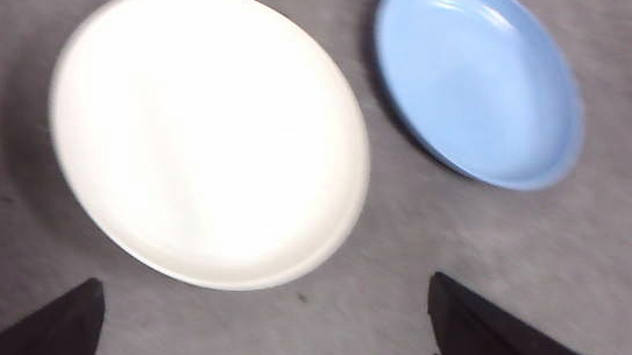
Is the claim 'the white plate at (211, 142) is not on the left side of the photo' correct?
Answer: no
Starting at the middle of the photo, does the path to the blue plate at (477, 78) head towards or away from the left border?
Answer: away from
